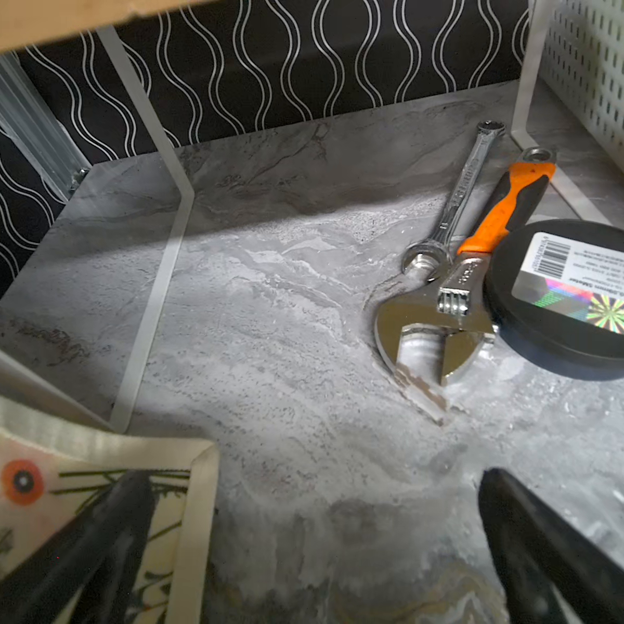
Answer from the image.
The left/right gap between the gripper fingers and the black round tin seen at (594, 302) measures 12.7 cm right.
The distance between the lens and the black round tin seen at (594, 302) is 15.7 cm.
